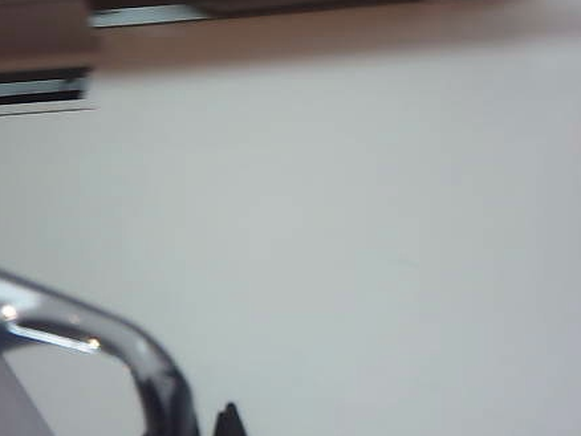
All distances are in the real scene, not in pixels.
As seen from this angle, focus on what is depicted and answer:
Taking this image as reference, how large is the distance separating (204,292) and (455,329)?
0.123m

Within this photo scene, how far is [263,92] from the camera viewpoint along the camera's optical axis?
460 millimetres

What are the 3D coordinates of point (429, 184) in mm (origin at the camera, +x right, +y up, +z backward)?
(83, 20, -368)

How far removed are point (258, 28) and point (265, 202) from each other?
25.1 centimetres

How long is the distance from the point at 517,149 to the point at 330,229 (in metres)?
0.142

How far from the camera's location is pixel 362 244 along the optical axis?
33.1 cm

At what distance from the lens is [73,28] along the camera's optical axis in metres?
0.515

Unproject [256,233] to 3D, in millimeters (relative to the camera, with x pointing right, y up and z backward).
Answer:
(-19, -9, -340)

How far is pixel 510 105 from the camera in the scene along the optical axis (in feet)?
1.417

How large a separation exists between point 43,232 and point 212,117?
0.492 feet

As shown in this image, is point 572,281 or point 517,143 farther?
point 517,143

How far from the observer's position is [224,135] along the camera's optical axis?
1.367 ft

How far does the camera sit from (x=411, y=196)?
1.181 feet

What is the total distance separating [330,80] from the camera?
471mm

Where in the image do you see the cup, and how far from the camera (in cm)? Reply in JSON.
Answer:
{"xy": [25, 382], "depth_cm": 27.0}

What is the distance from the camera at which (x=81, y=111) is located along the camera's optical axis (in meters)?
0.447

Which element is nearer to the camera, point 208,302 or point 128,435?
point 128,435

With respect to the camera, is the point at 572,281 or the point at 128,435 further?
the point at 572,281
